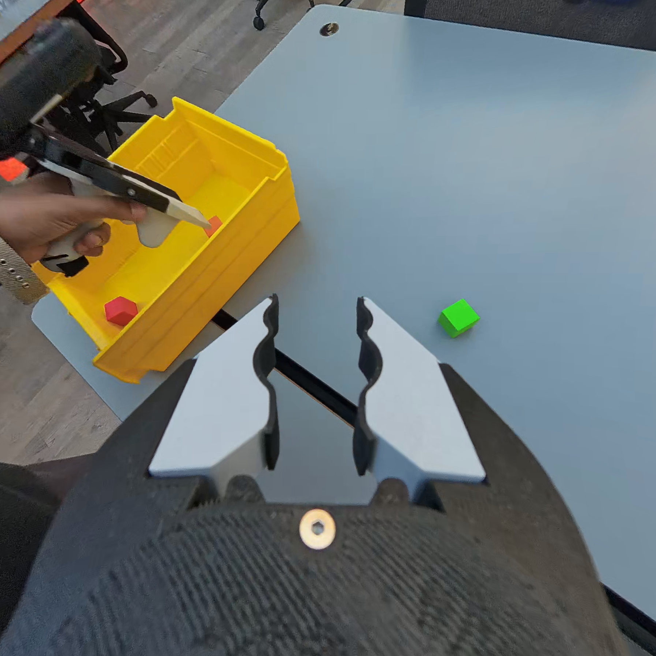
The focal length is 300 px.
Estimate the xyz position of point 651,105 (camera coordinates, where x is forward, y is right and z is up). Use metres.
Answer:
(0.358, 0.380, 0.263)

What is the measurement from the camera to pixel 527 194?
352mm

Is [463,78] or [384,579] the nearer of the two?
[384,579]

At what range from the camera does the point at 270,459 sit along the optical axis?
7.8cm

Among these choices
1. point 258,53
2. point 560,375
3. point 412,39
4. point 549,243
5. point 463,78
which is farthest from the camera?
point 258,53

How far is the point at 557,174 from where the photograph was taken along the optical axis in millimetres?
353

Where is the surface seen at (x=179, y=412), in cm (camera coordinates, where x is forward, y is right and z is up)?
(7.4, -3.8, -2.2)

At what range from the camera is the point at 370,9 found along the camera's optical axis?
1874mm

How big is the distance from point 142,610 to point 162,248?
470mm

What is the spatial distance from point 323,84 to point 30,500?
0.641 meters

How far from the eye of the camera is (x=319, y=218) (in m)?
0.397

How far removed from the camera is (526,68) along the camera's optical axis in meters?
0.413

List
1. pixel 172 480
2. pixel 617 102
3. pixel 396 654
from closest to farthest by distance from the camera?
pixel 396 654, pixel 172 480, pixel 617 102

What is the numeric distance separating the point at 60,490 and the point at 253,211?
1.091 feet

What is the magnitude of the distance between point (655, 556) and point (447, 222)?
0.342m

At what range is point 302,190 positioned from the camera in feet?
1.372

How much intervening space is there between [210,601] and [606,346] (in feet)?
1.216

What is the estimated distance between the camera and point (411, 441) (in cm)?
7.0

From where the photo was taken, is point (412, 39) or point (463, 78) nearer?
point (463, 78)

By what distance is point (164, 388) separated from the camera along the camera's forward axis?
0.266ft

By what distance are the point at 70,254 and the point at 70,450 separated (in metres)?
1.392

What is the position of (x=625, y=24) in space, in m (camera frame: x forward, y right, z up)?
(0.474, 0.466, 0.477)

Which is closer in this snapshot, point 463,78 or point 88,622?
point 88,622
